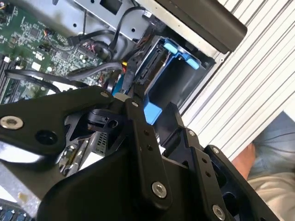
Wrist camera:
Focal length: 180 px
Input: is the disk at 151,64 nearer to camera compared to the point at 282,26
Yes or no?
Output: Yes.
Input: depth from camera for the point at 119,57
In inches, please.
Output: 13.6
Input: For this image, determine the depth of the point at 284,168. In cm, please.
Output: 67.1
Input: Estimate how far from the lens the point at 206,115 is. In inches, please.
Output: 16.4
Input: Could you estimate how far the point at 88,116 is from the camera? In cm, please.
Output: 9.9
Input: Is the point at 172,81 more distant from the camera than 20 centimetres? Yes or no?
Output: Yes.
